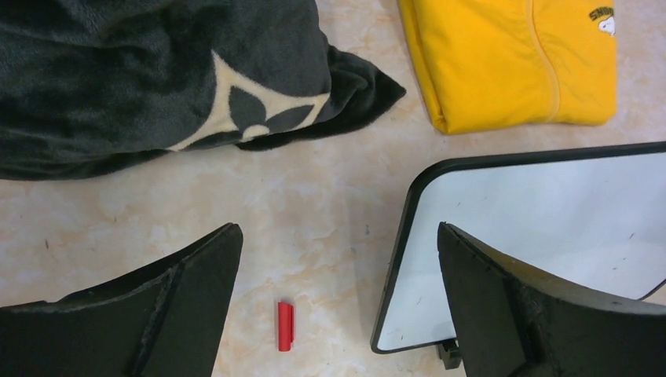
Operator: Determine whether the small red marker cap seen at (285,325) is positioned at a distance of less than 50 centimetres from the camera.
Robot: yes
Operator: Out of the spot at (9,129) and the spot at (590,255), which one is the farther away?
Robot: the spot at (590,255)
Operator: Could you work out the distance between the spot at (407,323) and the small red marker cap seen at (285,325)? Say it as you would aloud.
Robot: eleven centimetres
Operator: Guess how far the spot at (544,86) is from the lens. Say it as you would aloud.
Robot: thirty-nine centimetres
Operator: What's the distance from my viewpoint to the spot at (400,316)? Say it as you would aloud.
Robot: twenty-six centimetres
Operator: Compute the depth of the spot at (407,323) in camera coordinates. Say it as you would aloud.
Robot: twenty-seven centimetres
